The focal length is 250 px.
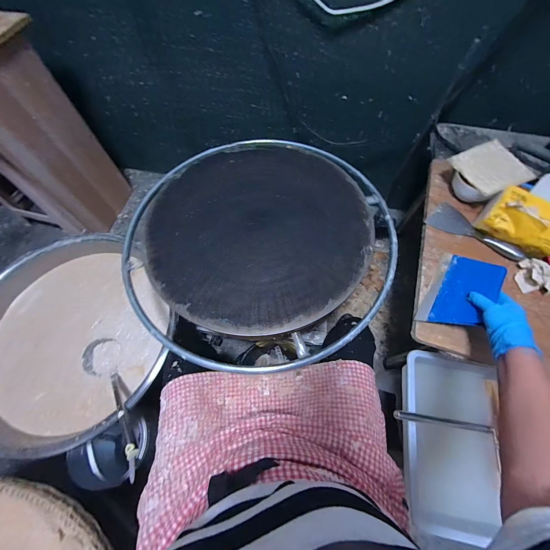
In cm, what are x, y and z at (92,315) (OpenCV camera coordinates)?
(-56.4, 12.6, 78.3)

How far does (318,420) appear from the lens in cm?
49.7

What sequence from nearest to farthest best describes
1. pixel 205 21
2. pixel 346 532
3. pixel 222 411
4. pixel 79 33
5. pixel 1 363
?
pixel 346 532
pixel 222 411
pixel 1 363
pixel 205 21
pixel 79 33

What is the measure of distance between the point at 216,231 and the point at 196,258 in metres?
0.087

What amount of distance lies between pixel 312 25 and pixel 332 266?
734 mm

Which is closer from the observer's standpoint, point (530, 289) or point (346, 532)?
point (346, 532)

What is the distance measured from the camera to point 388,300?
3.709ft

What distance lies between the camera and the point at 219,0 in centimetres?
74.4

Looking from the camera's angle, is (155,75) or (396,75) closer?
(396,75)

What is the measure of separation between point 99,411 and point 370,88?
1302mm

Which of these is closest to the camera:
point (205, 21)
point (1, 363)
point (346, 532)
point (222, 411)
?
point (346, 532)

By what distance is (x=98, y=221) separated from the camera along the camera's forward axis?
125.8cm

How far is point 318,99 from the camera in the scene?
927mm

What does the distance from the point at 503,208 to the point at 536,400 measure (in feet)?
1.409

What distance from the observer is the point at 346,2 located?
2.236 ft

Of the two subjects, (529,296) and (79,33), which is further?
(79,33)

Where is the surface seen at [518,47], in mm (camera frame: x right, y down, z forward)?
(682, -636, 709)

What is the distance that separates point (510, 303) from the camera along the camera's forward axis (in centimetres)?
47.5

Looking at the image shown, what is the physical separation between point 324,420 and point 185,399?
0.289 meters

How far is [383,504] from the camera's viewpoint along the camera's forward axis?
0.397 m

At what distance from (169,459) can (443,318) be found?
0.596 metres

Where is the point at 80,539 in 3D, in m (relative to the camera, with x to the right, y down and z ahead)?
(-0.387, 0.526, 0.504)

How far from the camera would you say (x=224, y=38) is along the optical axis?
0.829 metres
